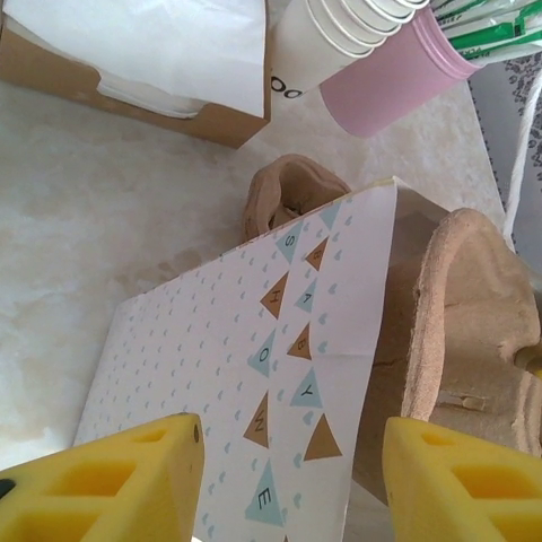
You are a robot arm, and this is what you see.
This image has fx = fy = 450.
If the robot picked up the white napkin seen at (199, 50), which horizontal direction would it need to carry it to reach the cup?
right

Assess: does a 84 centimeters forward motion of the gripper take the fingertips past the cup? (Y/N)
Y

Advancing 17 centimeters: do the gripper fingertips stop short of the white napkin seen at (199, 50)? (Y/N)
Y

